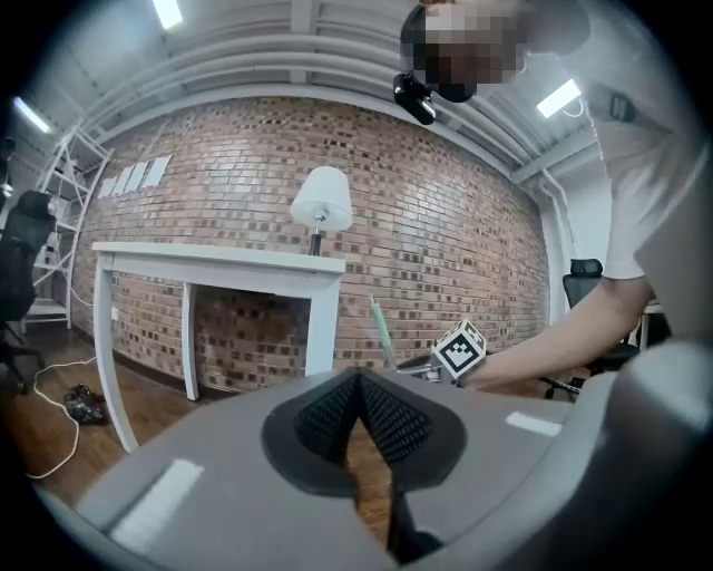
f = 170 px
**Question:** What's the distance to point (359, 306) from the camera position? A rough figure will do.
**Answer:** 950 mm.

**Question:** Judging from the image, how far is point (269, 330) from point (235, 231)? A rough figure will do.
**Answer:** 595 mm.

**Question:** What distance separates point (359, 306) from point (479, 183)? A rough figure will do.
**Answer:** 1725 mm.

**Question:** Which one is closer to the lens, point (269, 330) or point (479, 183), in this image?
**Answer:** Point (269, 330).

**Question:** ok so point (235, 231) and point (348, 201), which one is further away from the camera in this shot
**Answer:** Point (235, 231).

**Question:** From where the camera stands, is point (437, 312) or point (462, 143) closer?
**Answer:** Point (437, 312).

